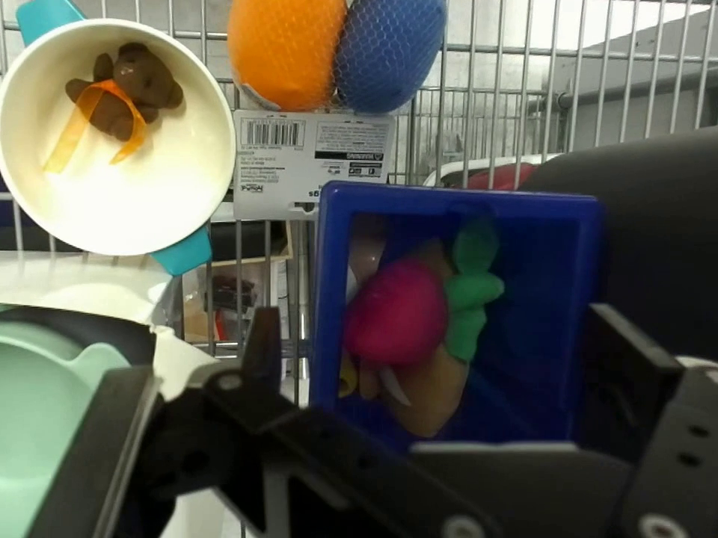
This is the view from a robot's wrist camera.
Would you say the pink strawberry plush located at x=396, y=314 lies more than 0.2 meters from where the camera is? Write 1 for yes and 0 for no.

1

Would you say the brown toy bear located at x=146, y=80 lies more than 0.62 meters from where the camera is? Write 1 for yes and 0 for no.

0

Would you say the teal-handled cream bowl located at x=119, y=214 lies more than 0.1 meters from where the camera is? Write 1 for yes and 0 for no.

1

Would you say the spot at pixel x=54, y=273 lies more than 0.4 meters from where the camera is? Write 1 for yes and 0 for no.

0

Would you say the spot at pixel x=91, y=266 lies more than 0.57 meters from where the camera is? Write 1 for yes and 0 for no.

0

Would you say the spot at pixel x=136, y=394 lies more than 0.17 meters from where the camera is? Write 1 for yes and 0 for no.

0

